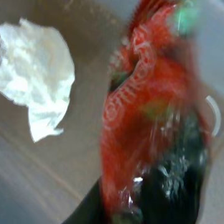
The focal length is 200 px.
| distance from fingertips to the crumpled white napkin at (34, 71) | 11.7 cm |
